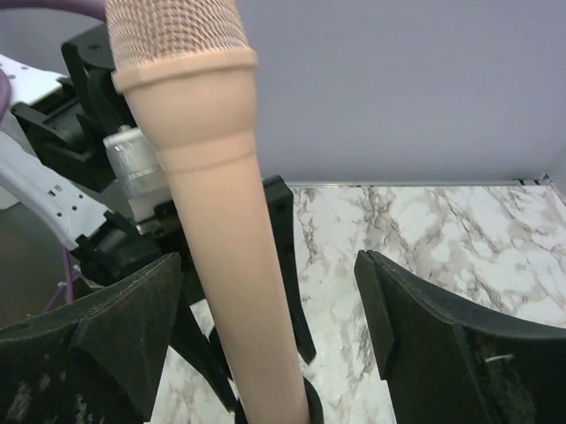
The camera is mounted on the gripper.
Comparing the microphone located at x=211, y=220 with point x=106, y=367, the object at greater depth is the microphone located at x=211, y=220.
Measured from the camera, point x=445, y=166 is 72.0 centimetres away.
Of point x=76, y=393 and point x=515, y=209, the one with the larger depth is point x=515, y=209.
